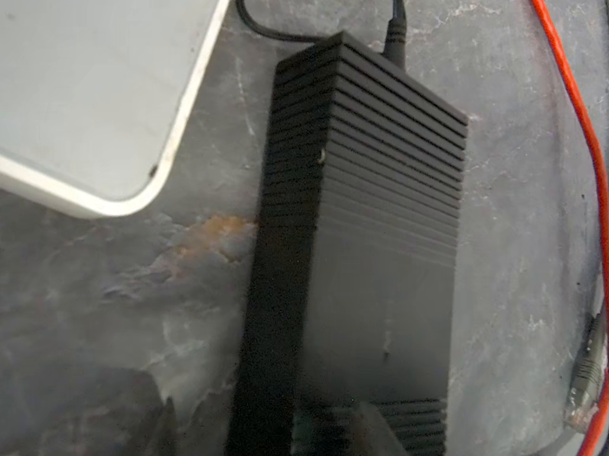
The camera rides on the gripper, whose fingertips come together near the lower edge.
Query: How far off is the switch at (x=354, y=225) from the hand's fingertips?
Result: 55 millimetres
